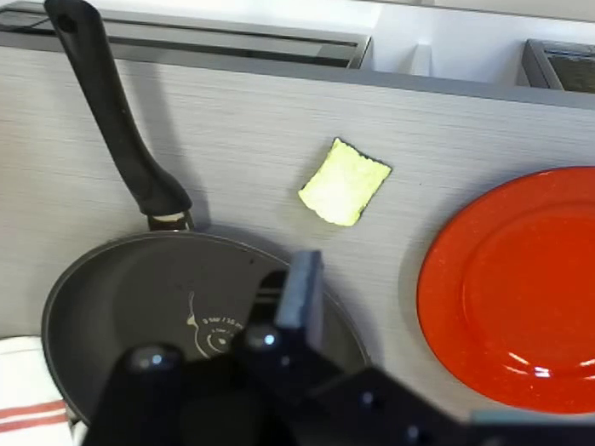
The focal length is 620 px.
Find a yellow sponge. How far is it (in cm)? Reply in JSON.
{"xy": [339, 190], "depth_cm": 51.6}
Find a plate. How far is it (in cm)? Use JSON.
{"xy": [543, 271], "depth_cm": 54.4}
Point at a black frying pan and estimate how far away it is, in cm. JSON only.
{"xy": [161, 288], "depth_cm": 60.4}
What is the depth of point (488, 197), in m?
0.503
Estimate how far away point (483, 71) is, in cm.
91.5
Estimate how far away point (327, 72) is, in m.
0.508
